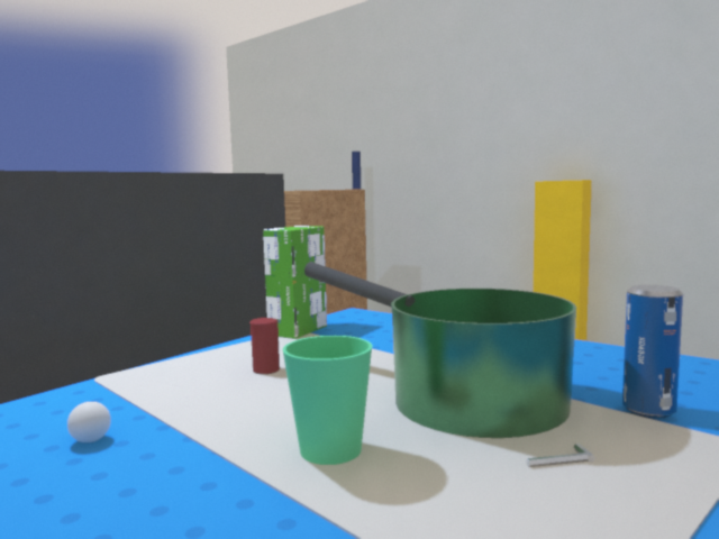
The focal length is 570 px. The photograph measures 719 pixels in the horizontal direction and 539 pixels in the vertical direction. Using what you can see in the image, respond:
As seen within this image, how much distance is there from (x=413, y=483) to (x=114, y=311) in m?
0.719

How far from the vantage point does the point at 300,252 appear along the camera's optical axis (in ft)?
3.125

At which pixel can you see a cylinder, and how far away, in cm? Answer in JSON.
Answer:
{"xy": [265, 345], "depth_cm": 76.5}

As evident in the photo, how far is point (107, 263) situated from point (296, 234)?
1.112ft

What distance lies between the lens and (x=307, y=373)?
49.3cm

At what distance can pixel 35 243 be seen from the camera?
0.896 m

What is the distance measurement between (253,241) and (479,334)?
789 mm

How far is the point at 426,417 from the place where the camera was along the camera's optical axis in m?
0.587

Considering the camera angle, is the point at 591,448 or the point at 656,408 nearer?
the point at 591,448

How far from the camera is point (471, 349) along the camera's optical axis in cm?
54.9

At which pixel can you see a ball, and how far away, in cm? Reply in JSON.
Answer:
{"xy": [89, 422], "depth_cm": 56.0}

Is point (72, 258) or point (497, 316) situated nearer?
point (497, 316)

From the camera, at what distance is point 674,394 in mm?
595

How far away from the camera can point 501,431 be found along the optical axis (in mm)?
558

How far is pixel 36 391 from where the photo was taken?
35.91 inches

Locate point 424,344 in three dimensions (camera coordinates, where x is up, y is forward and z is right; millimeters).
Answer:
(-75, 575, 65)

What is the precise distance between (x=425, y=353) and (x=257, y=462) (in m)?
0.191

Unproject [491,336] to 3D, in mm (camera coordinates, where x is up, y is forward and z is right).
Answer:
(-63, 543, 125)

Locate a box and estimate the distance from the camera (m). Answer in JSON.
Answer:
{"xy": [290, 282], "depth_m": 0.941}

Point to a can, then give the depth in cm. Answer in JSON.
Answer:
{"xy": [652, 349], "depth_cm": 58.7}

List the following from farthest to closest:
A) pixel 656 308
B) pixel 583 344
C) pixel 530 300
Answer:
pixel 583 344 → pixel 530 300 → pixel 656 308
